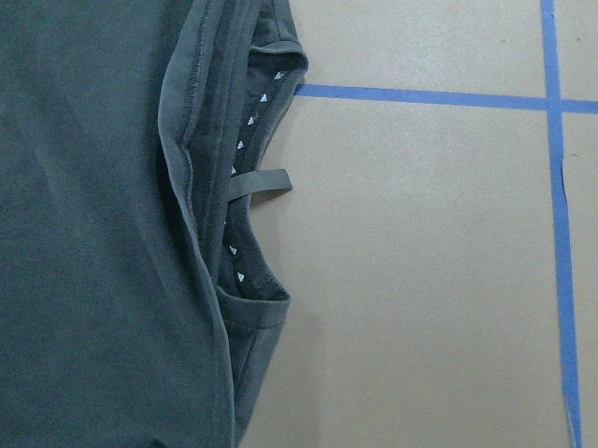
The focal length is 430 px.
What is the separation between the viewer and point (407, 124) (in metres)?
0.307

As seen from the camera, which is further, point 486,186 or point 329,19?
point 329,19

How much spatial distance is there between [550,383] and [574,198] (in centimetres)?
12.0

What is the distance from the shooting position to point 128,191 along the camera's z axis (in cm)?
28.0

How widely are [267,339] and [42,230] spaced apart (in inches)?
6.59

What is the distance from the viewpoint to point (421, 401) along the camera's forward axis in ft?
0.843

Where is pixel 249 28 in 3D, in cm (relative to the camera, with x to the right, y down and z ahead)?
(-3.7, -14.2, 31.6)

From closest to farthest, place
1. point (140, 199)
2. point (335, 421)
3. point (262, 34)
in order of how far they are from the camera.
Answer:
point (335, 421), point (140, 199), point (262, 34)

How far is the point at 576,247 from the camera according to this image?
0.277m

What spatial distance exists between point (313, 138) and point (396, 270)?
109 mm

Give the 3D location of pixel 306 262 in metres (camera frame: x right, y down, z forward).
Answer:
(0.004, 0.026, 0.284)

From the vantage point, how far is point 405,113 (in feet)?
1.017

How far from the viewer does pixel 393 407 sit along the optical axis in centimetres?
25.7

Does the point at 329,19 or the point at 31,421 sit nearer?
the point at 31,421

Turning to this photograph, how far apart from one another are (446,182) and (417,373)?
127mm

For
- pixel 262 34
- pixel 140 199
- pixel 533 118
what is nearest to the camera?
pixel 140 199

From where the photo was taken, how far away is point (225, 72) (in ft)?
0.999

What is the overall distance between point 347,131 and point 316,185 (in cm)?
4.7

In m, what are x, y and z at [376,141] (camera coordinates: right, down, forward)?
(0.054, -0.057, 0.305)

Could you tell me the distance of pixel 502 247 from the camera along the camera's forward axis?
0.280 m

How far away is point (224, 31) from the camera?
0.315 metres

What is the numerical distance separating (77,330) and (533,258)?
292 mm

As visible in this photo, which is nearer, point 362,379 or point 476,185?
point 362,379
